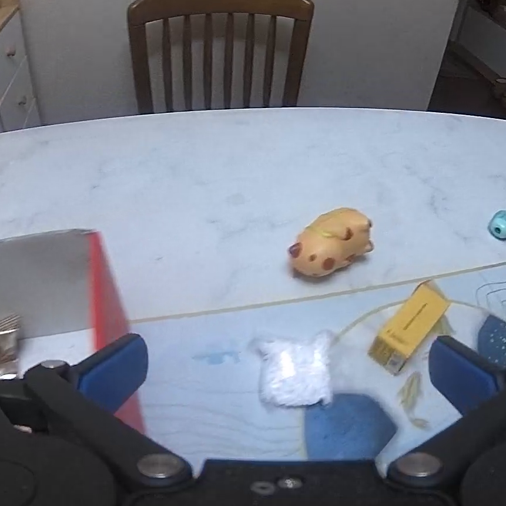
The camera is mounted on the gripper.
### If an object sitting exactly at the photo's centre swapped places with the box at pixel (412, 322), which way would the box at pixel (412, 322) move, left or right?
left

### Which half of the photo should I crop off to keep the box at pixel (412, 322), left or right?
left

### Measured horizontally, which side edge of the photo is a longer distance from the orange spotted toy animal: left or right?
left

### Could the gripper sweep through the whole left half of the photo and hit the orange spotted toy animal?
no

